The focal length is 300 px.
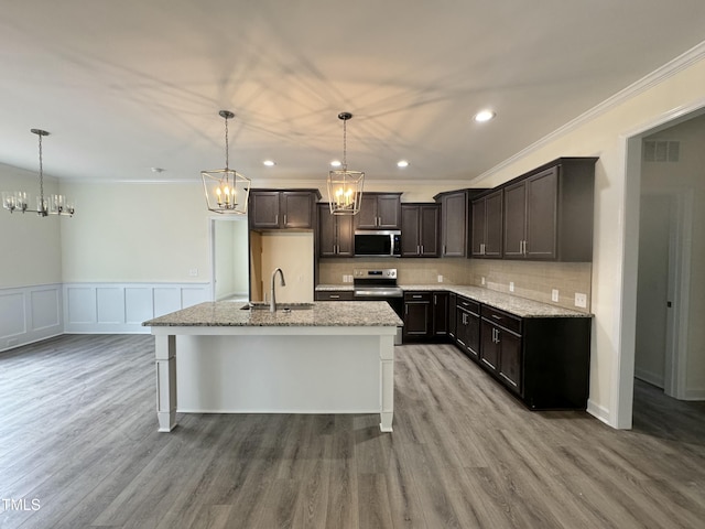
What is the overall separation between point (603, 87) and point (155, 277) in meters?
6.63

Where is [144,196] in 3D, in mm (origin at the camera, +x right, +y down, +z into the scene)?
(-3768, -1229, 5504)

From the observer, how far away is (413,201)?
5.47 metres

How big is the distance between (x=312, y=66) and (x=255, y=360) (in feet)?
8.07

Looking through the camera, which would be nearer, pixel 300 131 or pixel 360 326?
pixel 360 326

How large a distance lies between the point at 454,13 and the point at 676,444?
3.51 meters

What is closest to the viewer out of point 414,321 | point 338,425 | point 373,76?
point 373,76

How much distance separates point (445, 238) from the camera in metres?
5.14

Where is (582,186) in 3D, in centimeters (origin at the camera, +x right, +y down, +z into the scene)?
(215, -73, 284)

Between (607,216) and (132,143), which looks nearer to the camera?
(607,216)

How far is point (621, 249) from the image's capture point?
101 inches

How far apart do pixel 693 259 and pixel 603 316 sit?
1352 mm

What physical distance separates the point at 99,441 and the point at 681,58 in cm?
507

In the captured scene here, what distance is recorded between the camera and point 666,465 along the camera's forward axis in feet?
7.08

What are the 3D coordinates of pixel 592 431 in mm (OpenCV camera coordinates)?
(2038, 1420, 2580)

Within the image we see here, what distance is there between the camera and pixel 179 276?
5.57 metres

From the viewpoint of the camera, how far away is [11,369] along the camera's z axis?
3.86 m

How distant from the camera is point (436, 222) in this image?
5309 mm

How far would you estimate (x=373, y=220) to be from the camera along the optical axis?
5.19 meters

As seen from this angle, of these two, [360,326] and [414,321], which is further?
[414,321]

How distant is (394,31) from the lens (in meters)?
1.79

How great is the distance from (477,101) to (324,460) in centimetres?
312

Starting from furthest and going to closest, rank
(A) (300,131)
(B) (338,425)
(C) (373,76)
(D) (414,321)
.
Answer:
1. (D) (414,321)
2. (A) (300,131)
3. (B) (338,425)
4. (C) (373,76)
